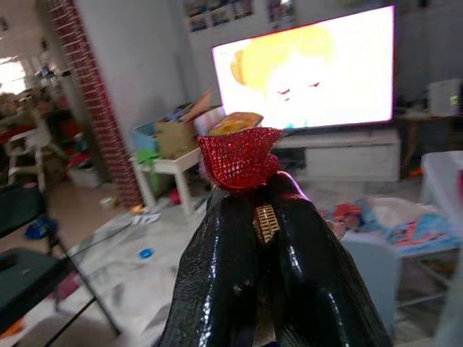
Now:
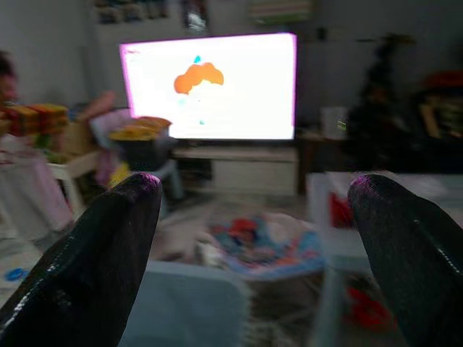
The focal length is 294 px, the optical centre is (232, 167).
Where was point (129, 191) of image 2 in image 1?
on the gripper
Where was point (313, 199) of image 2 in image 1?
[435, 179]
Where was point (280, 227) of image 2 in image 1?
[390, 211]
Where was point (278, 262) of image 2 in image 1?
[394, 245]
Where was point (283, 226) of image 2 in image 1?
[394, 210]
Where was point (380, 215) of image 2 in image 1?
on the gripper
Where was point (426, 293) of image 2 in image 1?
on the gripper
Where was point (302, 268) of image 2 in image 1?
[430, 249]
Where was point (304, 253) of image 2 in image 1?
[426, 235]
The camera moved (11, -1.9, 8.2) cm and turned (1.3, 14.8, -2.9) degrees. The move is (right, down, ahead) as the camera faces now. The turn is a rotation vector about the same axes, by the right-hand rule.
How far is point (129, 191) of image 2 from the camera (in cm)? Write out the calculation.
Match in image 1: it moves with the camera, so can't triangulate
Depth by eye ≈ 8.0 cm
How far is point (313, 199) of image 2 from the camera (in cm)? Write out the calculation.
Match in image 1: (435, 179)
Lens distortion: small
Corrected for the turn = (435, 179) rotated by (-1.3, -14.8, 2.9) degrees = (337, 191)
Disparity in x = 337 − 313 = 24 px
Pixels from centre = 337 − 232 = 105 px
Depth = (focal length × move right − pixels from centre × move ahead) / disparity = (294 × 11 − 105 × 8.2) / 24 = (3234 − 861) / 24 = 2373 / 24 = 98.9 cm
